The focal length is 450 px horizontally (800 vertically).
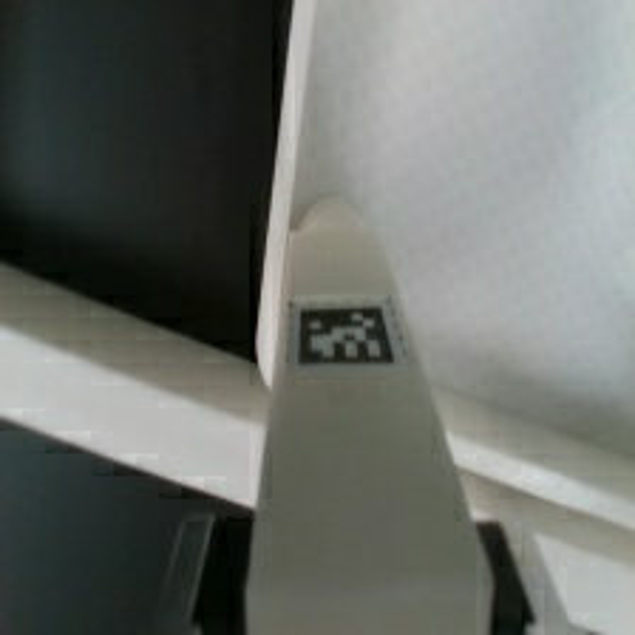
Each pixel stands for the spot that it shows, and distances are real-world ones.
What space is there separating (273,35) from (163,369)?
8.3 cm

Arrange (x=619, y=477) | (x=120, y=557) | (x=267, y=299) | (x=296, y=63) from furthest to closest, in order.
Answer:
1. (x=120, y=557)
2. (x=619, y=477)
3. (x=267, y=299)
4. (x=296, y=63)

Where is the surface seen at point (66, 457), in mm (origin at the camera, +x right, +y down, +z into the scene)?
(-113, 36, 200)

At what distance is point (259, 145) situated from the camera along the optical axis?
17.5cm

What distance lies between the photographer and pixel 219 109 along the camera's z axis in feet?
0.565

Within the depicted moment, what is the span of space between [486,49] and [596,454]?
0.356ft

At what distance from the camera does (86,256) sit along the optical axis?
0.183 meters

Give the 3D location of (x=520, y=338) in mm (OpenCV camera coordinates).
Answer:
(82, 6, 185)

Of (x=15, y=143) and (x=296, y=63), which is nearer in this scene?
(x=296, y=63)

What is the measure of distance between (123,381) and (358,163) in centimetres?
9.9

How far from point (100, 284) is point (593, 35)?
19.9cm

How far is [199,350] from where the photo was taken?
0.187 meters

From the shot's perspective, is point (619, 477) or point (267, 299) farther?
point (619, 477)

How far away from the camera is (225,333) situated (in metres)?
0.190

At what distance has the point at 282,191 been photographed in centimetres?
15.5

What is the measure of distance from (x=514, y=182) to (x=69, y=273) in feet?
0.589

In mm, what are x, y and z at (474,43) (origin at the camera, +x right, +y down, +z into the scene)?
(56, -55, 164)

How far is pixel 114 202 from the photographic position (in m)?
0.179

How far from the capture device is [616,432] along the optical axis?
0.192 meters

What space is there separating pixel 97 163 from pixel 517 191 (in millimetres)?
164

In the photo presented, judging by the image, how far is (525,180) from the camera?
0.569 ft

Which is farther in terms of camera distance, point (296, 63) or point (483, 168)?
point (483, 168)

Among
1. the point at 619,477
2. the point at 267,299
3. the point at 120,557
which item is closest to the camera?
the point at 267,299
